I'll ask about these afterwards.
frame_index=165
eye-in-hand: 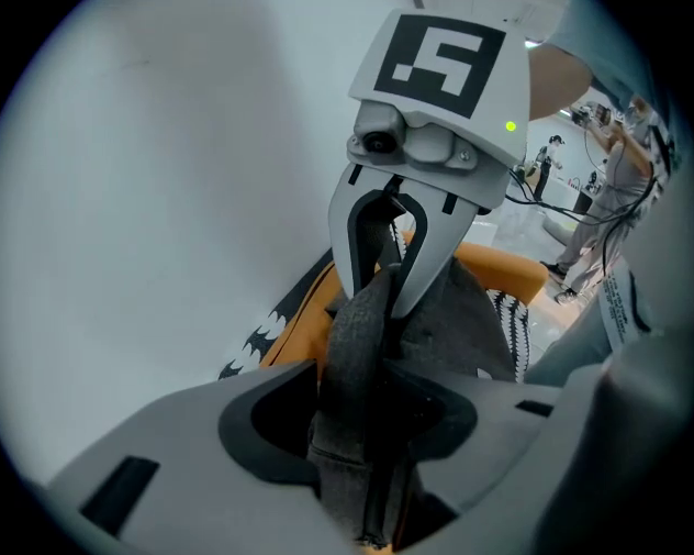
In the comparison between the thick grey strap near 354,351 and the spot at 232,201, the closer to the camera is the thick grey strap near 354,351.
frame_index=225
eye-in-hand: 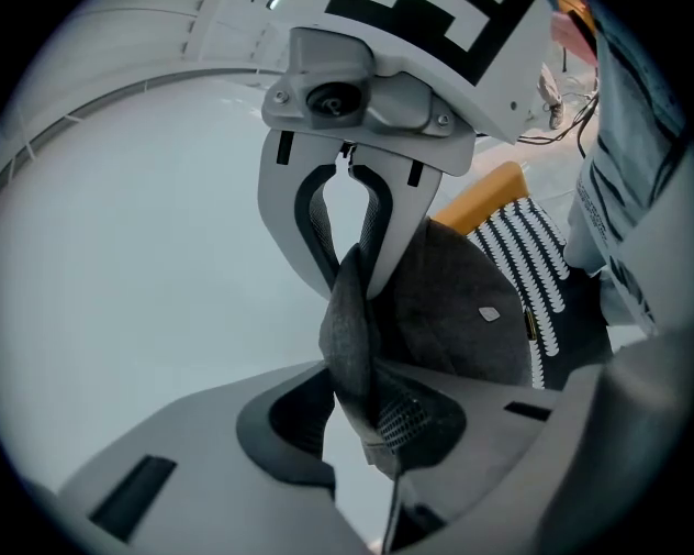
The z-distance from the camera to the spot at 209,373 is 253mm.
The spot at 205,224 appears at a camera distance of 375mm.
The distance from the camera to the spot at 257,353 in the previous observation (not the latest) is 221mm.
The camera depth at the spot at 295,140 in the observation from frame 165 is 213mm.
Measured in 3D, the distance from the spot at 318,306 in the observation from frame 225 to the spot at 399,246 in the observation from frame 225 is 408mm.
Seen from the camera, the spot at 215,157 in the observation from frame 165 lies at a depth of 131mm.
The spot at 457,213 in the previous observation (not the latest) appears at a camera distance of 87mm.
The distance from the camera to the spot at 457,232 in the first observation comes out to 90mm.
